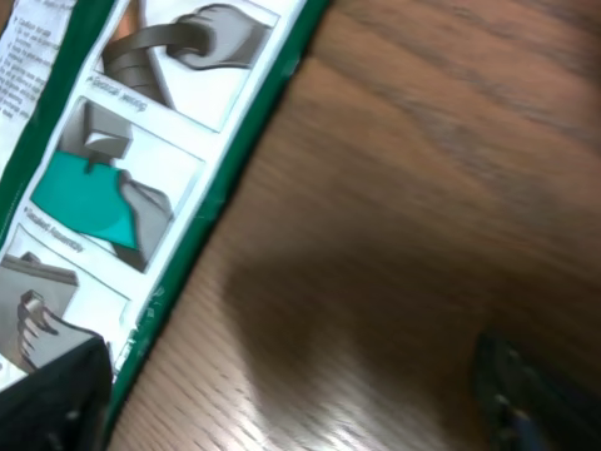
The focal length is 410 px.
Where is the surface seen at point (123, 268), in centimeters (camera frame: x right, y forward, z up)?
(-5.5, 12.3, -1.3)

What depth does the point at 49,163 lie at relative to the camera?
13.3 centimetres

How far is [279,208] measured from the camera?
0.123m

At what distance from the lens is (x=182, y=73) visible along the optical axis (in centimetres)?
12.3

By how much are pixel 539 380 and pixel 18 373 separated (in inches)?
5.78

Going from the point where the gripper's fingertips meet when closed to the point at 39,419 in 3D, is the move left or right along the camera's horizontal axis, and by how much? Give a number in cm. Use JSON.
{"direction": "left", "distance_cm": 4.0}

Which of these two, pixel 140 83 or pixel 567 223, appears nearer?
pixel 567 223

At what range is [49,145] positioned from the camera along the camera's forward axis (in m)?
0.135

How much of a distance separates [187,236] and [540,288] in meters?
0.095

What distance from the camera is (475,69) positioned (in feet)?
0.354

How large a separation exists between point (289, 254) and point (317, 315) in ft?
0.062

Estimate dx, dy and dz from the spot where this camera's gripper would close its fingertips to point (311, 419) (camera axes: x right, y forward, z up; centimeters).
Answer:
(0.7, 1.8, -1.9)

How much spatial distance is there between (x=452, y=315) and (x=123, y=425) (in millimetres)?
111

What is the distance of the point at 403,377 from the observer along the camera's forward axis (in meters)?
0.106

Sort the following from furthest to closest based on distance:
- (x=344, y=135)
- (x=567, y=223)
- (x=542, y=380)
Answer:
(x=344, y=135), (x=567, y=223), (x=542, y=380)

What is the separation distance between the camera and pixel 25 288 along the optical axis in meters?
0.130

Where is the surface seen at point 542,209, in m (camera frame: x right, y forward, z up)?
(0.058, 0.099, 0.004)

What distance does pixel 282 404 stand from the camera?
0.380 feet

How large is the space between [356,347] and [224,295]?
0.141ft

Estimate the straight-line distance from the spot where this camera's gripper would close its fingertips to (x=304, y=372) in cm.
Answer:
2.1

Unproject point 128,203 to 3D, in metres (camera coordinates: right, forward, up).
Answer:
(-0.054, 0.124, 0.007)

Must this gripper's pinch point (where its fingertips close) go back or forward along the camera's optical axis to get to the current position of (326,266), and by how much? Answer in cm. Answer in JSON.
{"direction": "forward", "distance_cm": 2.1}

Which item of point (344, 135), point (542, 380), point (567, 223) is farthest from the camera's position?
point (344, 135)

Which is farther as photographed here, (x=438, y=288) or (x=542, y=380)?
(x=438, y=288)

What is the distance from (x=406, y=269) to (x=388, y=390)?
0.032 metres

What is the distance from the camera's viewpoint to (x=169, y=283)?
12.4 cm
